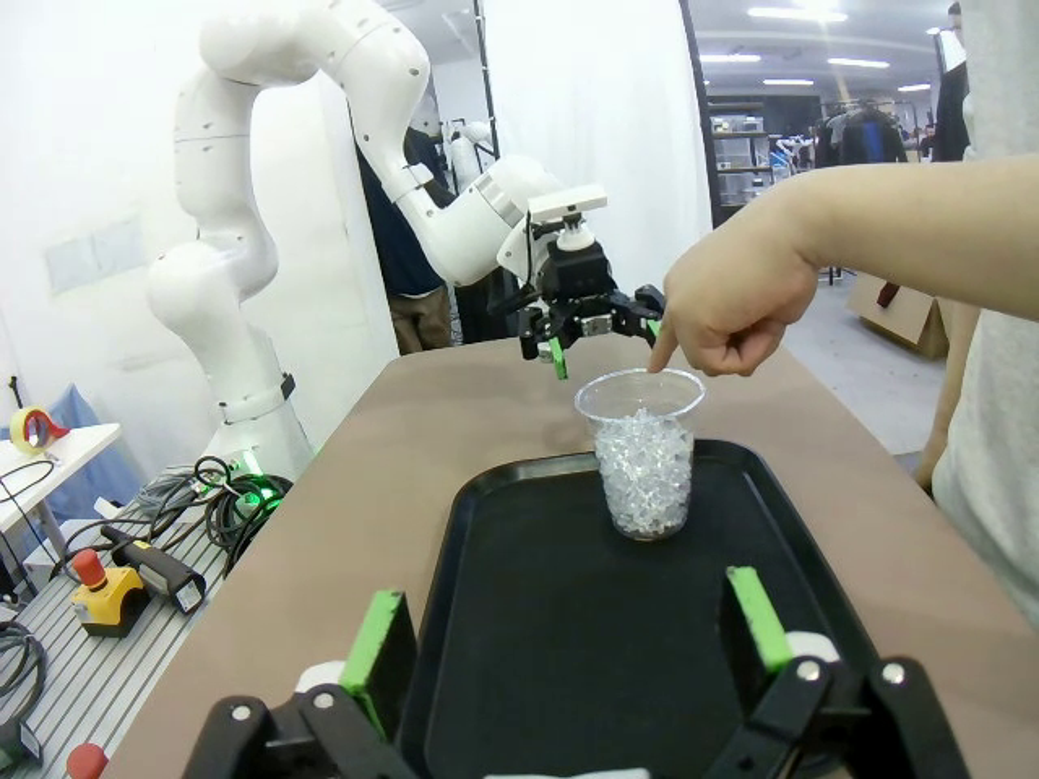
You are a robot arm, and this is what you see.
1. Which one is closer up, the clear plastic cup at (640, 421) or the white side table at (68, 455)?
The clear plastic cup
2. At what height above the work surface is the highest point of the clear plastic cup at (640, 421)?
10.4 cm
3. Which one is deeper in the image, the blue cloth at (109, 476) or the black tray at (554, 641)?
The blue cloth
